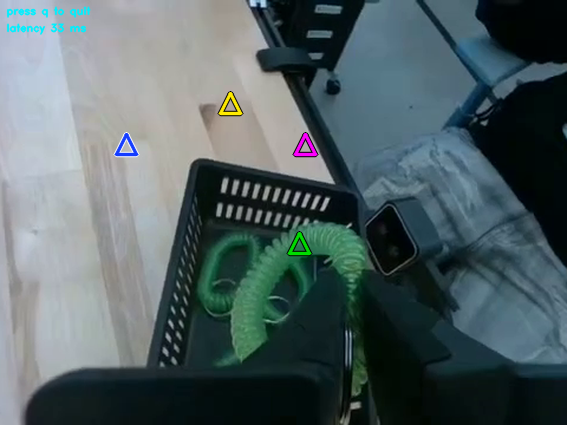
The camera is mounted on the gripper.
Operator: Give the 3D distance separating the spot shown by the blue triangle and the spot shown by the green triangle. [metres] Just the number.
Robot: 0.225
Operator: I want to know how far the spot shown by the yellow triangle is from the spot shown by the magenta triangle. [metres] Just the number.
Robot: 0.075
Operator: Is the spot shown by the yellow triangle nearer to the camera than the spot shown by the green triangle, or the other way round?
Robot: spot shown by the green triangle
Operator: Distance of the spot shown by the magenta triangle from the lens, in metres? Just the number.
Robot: 0.339
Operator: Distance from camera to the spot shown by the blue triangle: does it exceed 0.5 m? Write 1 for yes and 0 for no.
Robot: 0
